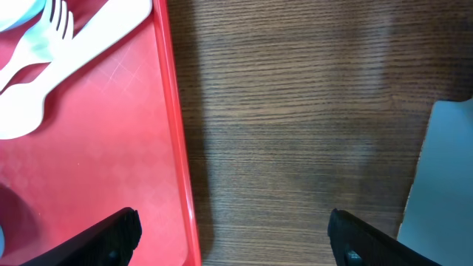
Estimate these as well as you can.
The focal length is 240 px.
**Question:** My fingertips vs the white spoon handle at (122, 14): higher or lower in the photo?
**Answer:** lower

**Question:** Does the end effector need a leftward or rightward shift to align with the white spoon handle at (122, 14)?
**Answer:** left

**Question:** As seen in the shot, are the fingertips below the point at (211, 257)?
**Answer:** no

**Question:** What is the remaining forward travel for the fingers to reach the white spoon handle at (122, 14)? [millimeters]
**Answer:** approx. 89mm

